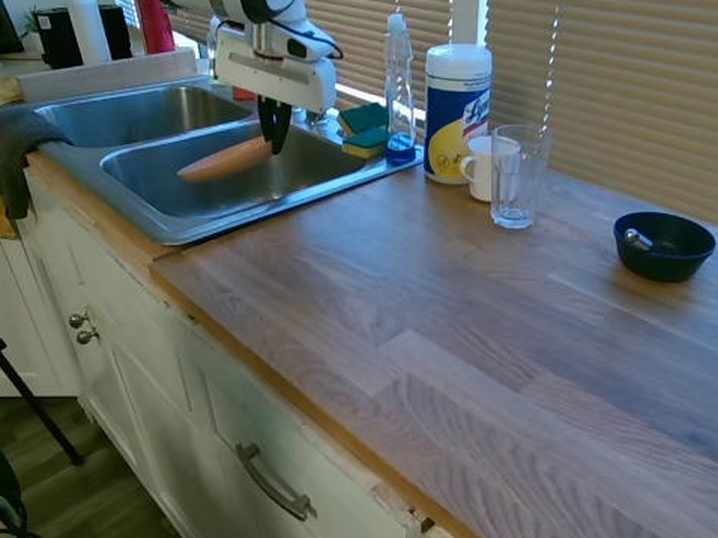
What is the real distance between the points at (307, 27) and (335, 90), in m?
0.095
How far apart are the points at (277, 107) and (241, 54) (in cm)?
9.1
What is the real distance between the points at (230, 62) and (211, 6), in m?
0.169
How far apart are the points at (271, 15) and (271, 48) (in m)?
0.093
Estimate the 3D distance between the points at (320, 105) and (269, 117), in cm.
10.9
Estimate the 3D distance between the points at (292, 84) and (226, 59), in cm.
12.0
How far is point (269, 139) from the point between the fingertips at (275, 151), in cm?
2.6
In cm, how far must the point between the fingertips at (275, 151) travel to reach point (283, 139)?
2.7
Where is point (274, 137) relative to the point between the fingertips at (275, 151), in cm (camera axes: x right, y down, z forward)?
0.4, -1.6, -2.6
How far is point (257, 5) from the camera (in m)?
0.723
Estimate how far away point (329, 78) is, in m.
0.863
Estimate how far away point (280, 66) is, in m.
0.875
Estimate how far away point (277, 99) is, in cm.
91.3
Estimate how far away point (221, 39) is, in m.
0.892
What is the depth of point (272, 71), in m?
0.884
